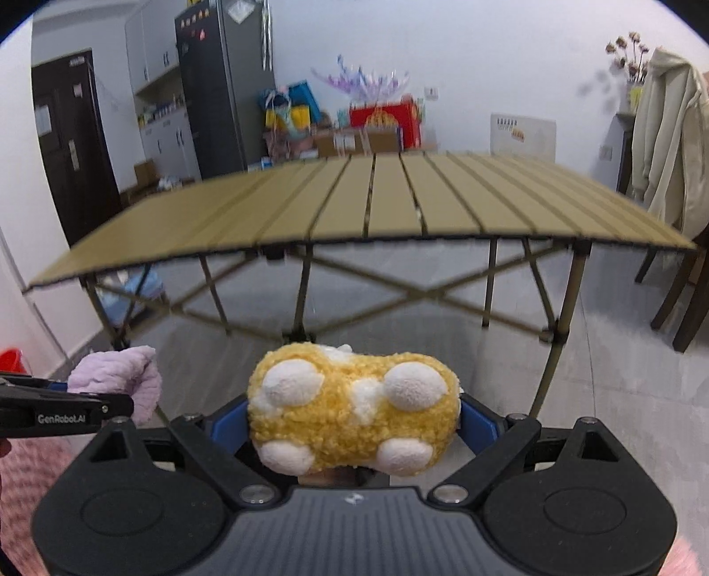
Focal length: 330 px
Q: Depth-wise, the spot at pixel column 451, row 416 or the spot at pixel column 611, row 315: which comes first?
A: The spot at pixel column 451, row 416
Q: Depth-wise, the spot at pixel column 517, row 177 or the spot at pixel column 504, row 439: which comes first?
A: The spot at pixel column 504, row 439
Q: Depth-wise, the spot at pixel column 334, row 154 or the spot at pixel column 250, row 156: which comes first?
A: The spot at pixel column 334, row 154
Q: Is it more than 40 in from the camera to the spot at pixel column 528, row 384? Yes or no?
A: No
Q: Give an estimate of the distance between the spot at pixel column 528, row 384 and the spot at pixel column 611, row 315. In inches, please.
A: 20.6 in
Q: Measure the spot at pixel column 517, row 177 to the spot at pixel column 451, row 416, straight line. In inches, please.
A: 21.4 in
